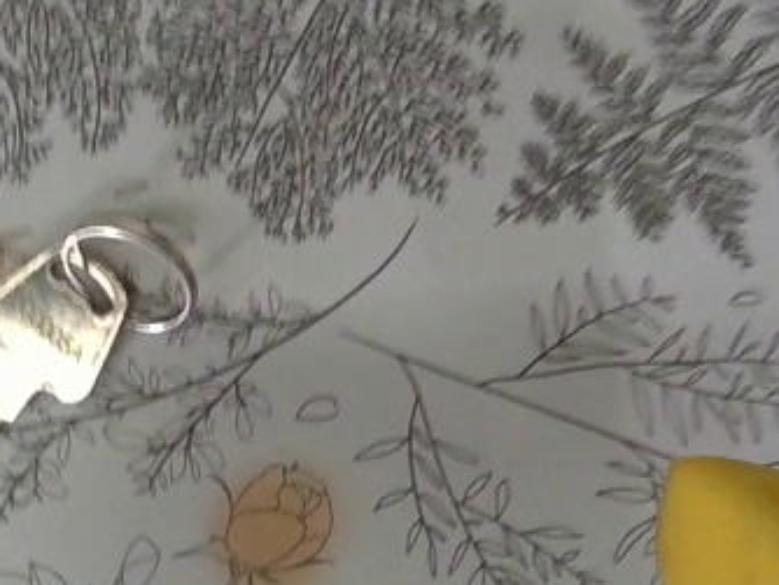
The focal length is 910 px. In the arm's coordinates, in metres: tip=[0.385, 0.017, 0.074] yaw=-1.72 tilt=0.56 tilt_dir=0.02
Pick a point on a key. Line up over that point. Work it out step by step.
Key: pixel (52, 336)
Spot straight below the gripper: (328, 414)
Error right in the picture ≈ -0.047 m
Error up in the picture ≈ 0.013 m
Picture right, in the arm's axes = (cos(yaw), sin(yaw)) = (cos(-1.72), sin(-1.72)) = (-0.149, -0.989)
Picture up, in the arm's axes = (-sin(yaw), cos(yaw)) = (0.989, -0.149)
Move = error right * picture right + error up * picture up = -0.047 * (-0.149, -0.989) + 0.013 * (0.989, -0.149) = (0.020, 0.045) m
New position = tip + move = (0.385, 0.017) + (0.020, 0.045) = (0.405, 0.062) m
Length of the move = sqrt(0.020^2 + 0.045^2) = 0.049 m
Already lined up (within 0.02 m)? 0.049 >= 0.02, so no
